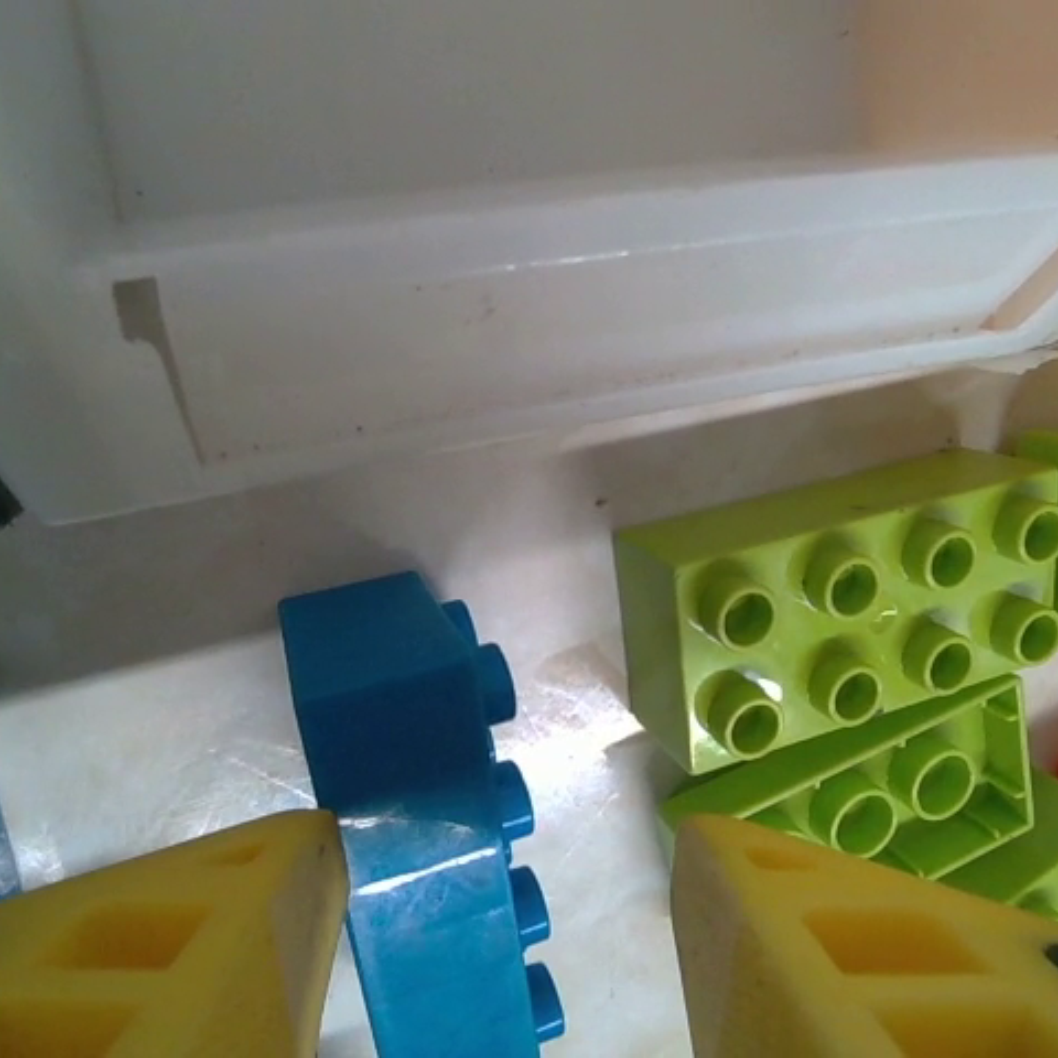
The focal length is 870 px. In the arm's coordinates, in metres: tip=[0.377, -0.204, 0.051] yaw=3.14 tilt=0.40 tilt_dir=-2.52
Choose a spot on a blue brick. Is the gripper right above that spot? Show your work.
Blue brick: at (400, 761)
Spot straight below the gripper: (494, 833)
Error right in the image ≈ -0.010 m
Error up in the image ≈ 0.010 m
Image right, in the arm's axes = (cos(yaw), sin(yaw)) = (cos(3.14), sin(3.14)) = (-1.000, 0.002)
Image up, in the arm's axes = (-sin(yaw), cos(yaw)) = (-0.002, -1.000)
Move = error right × image right + error up × image up = -0.010 × (-1.000, 0.002) + 0.010 × (-0.002, -1.000) = (0.010, -0.010) m
Goal = tip + move = (0.377, -0.204) + (0.010, -0.010) = (0.387, -0.214) m
Length of the move = √(0.010² + (-0.010)²) = 0.014 m
Lined up (within 0.02 m)? 0.014 < 0.02, so yes
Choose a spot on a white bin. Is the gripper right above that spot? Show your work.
White bin: at (536, 289)
Spot straight below the gripper: (494, 833)
Error right in the image ≈ 0.000 m
Error up in the image ≈ 0.058 m
Image right, in the arm's axes = (cos(yaw), sin(yaw)) = (cos(3.14), sin(3.14)) = (-1.000, 0.002)
Image up, in the arm's axes = (-sin(yaw), cos(yaw)) = (-0.002, -1.000)
Move = error right × image right + error up × image up = 0.000 × (-1.000, 0.002) + 0.058 × (-0.002, -1.000) = (0.000, -0.058) m
Goal = tip + move = (0.377, -0.204) + (0.000, -0.058) = (0.377, -0.262) m
Length of the move = √(0.000² + (-0.058)²) = 0.058 m
Lined up (within 0.02 m)? 0.058 ≥ 0.02, so no
